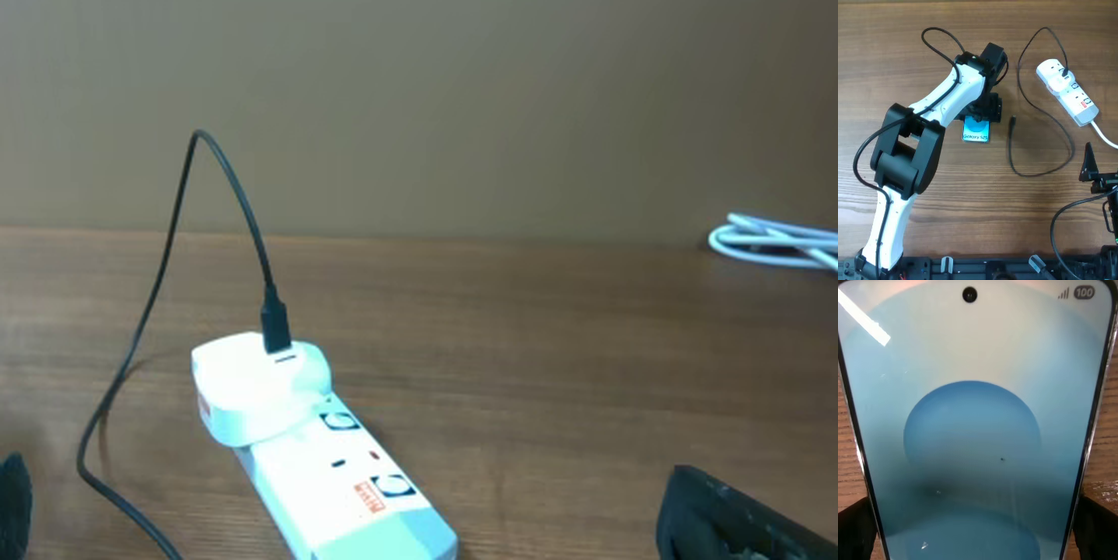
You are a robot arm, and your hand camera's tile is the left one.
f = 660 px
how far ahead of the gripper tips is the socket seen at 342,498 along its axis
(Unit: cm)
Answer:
About 16.0 cm, forward only.
